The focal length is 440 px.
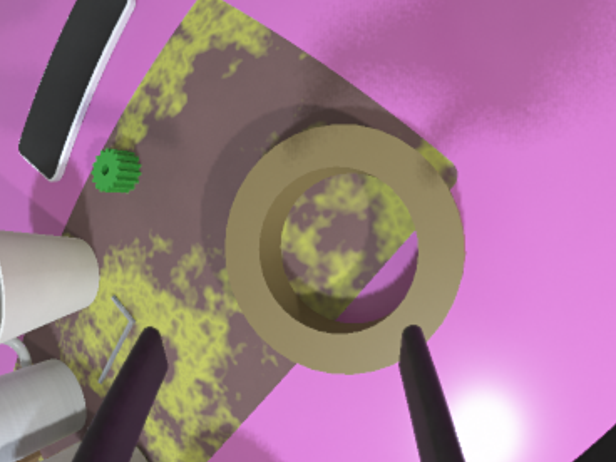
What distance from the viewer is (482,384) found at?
0.629ft

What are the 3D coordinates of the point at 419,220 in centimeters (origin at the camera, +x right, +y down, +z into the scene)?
(4.7, -0.5, 18.1)

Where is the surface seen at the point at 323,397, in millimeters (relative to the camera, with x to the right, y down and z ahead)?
(8, 90, 224)

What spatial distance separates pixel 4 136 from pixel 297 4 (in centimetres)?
30.5

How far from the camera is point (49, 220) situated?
31.2 cm

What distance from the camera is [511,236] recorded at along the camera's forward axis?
0.188 metres

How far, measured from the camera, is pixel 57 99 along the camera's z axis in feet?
0.974

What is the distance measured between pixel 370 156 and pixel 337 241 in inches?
2.01

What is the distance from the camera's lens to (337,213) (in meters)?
0.220

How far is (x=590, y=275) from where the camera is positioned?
0.173 meters

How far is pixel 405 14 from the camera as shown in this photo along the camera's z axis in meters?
0.206

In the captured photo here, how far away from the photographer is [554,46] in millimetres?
178

